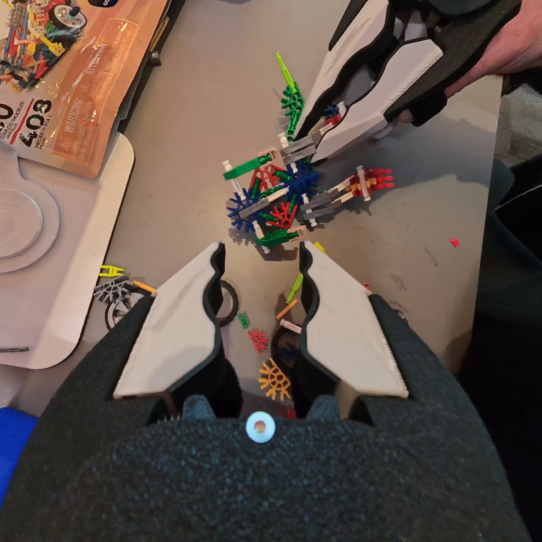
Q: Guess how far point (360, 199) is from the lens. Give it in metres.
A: 0.264 metres
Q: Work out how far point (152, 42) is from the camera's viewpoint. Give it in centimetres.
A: 25.1 centimetres
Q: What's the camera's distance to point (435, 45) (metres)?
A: 0.150 metres
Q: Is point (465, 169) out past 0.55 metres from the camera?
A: no
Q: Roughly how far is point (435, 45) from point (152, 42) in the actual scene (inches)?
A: 10.4 inches
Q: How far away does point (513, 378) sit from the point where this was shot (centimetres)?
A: 21.3 centimetres
